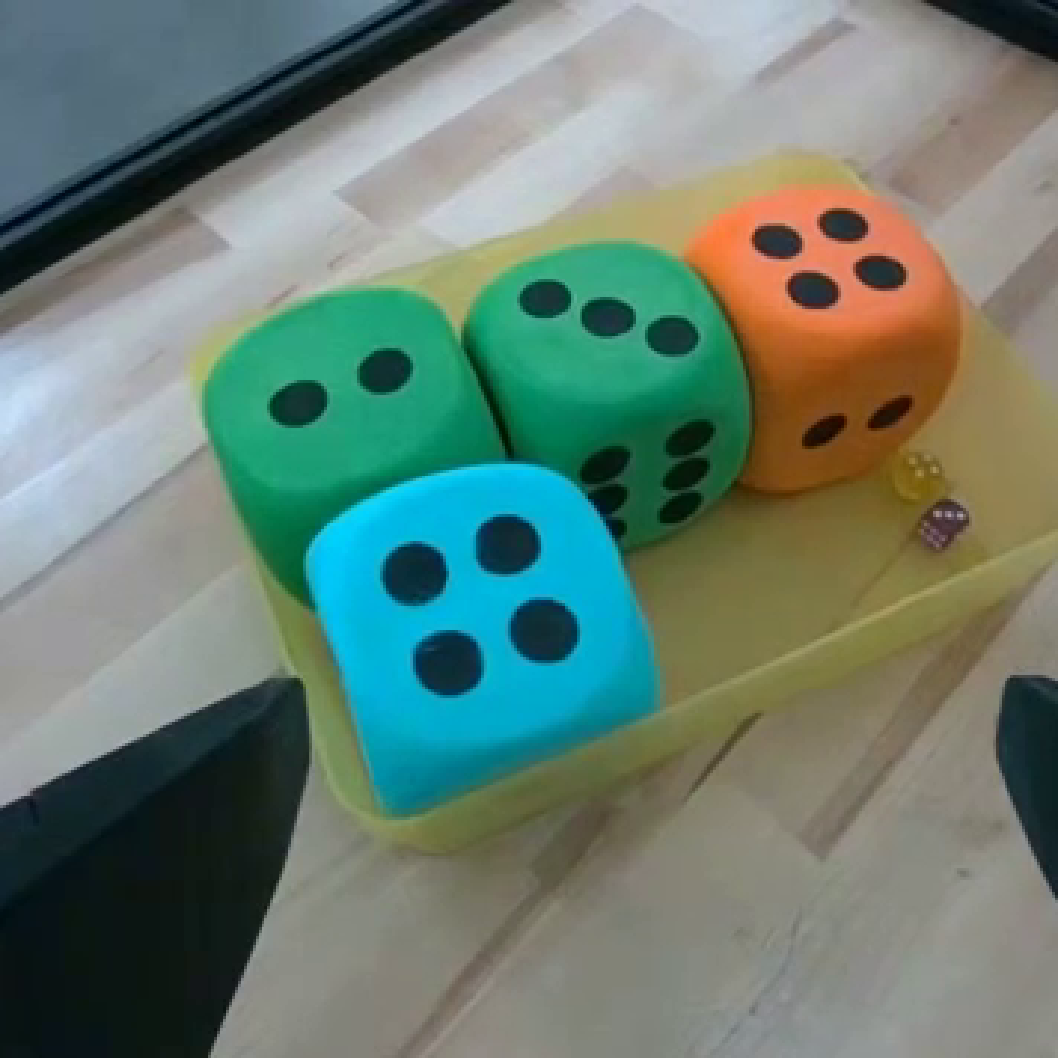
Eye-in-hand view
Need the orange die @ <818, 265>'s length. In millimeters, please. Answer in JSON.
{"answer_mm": 102}
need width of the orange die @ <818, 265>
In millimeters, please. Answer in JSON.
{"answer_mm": 72}
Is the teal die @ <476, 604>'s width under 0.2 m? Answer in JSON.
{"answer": true}
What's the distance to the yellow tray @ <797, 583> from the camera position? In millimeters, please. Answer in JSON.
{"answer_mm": 347}
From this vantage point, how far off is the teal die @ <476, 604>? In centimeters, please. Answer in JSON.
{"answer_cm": 24.3}
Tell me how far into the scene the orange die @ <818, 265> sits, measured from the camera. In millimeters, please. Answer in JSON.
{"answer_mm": 316}
